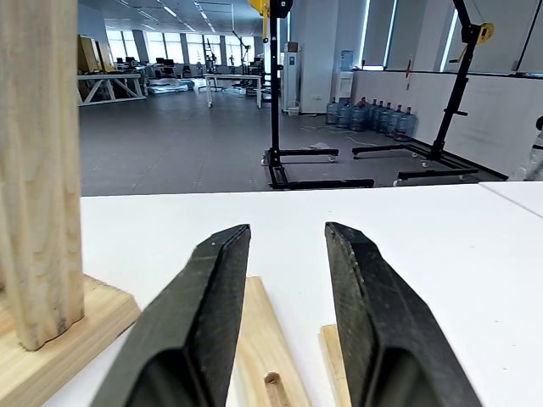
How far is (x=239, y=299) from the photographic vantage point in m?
0.085

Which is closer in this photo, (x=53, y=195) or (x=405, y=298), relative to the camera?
(x=405, y=298)

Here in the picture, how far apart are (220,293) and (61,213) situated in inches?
6.38

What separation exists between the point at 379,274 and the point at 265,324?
0.567 feet

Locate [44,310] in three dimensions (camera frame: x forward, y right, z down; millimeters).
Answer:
(184, -168, 68)

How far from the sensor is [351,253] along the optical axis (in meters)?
0.071

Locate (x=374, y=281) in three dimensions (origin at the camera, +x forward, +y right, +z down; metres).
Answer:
(0.064, 0.024, 0.016)

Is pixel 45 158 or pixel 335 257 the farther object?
pixel 45 158

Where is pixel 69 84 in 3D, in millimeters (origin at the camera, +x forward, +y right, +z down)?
(141, -115, -73)

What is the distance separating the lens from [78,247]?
18.6 centimetres

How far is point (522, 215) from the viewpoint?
1.442 feet

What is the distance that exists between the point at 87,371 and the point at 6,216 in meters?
0.135

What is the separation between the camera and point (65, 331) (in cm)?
20.4

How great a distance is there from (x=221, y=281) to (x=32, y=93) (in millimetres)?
152

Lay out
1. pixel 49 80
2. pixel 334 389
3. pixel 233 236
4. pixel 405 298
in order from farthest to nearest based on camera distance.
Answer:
pixel 334 389 > pixel 49 80 > pixel 233 236 > pixel 405 298

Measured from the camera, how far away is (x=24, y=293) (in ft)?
0.560

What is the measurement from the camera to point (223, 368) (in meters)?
0.068

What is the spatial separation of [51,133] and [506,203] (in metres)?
0.651

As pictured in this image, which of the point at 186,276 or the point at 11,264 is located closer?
the point at 186,276

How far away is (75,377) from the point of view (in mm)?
198

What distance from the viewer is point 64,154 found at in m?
0.154

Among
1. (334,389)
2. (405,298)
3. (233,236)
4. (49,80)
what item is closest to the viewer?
(405,298)

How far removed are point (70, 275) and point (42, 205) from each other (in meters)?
0.060
